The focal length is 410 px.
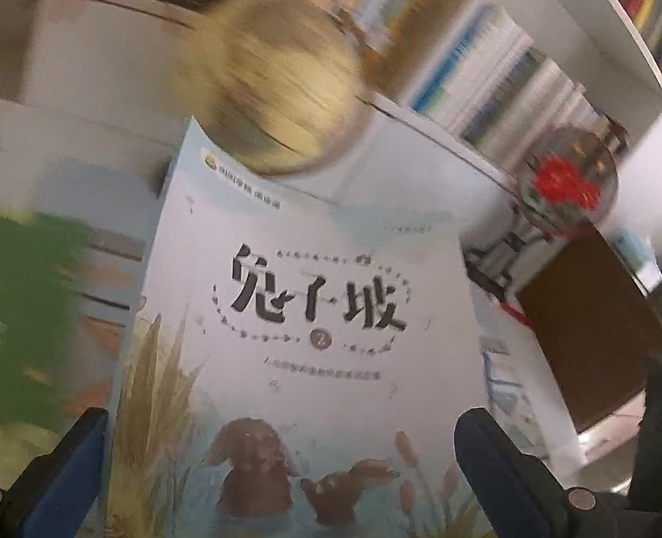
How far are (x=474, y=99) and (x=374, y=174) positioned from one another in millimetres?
219

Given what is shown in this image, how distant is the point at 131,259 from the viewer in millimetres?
354

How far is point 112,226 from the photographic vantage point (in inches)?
14.45

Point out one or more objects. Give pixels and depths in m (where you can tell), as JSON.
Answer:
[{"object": "thin pale-blue picture book", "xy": [290, 383]}, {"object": "red flower ornament", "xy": [568, 182], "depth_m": 0.630}, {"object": "globe", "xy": [277, 82], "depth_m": 0.315}]

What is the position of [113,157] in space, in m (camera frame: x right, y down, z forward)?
(-0.263, -0.142, 0.441)

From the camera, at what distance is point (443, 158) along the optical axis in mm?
629

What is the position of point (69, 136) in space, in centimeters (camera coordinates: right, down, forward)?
(-32.3, -17.4, 42.1)

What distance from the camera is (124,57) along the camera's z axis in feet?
1.366

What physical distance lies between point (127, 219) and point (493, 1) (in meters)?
0.737

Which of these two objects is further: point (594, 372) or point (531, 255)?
point (531, 255)

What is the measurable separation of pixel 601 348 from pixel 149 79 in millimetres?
871

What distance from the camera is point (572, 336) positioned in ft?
2.378

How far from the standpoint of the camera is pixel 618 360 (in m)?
0.618

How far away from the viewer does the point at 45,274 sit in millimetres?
232

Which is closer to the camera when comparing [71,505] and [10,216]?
[71,505]

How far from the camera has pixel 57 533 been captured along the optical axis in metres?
0.055

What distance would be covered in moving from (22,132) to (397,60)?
0.520 m

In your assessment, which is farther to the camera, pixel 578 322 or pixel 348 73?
pixel 578 322
